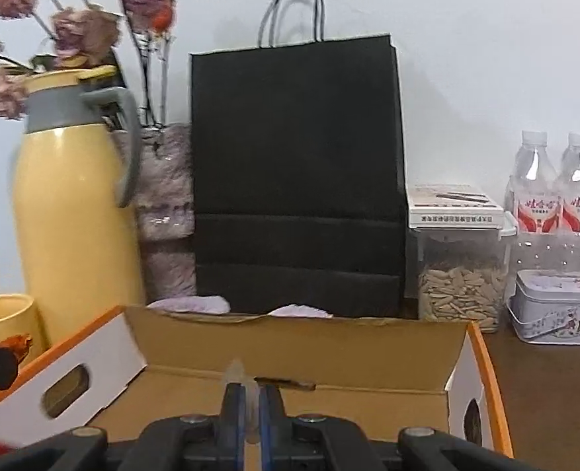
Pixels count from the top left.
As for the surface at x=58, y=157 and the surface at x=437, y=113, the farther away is the surface at x=437, y=113.
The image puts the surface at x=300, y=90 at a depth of 54 centimetres.
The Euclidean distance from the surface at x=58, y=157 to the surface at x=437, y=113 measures 45 centimetres.
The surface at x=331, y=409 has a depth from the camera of 39 centimetres.
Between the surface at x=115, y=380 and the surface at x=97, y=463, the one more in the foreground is the surface at x=97, y=463.
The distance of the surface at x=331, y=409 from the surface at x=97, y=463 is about 34 centimetres.
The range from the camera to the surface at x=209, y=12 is 65 centimetres.
